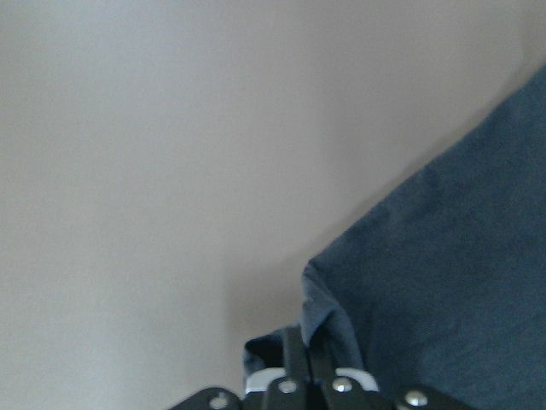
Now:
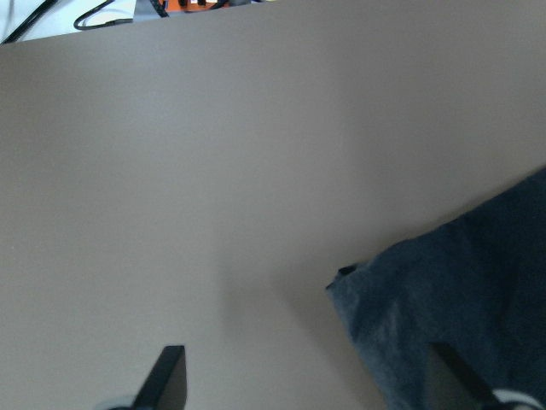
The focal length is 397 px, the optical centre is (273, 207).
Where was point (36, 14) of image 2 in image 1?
out of view
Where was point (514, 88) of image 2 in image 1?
out of view
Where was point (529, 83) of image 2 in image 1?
out of view
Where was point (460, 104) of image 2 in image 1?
out of view
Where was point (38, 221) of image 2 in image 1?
out of view
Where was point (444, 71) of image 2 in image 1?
out of view
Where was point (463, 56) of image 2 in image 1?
out of view
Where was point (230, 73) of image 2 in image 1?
out of view
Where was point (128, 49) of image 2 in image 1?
out of view
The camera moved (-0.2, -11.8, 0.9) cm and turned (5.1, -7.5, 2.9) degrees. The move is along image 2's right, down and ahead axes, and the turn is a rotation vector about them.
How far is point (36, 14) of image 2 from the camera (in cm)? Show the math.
Match in image 1: out of view, so can't triangulate
Depth ~ 27.5 cm
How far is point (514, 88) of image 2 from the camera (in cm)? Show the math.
Match in image 1: out of view, so can't triangulate
Depth ~ 22.6 cm
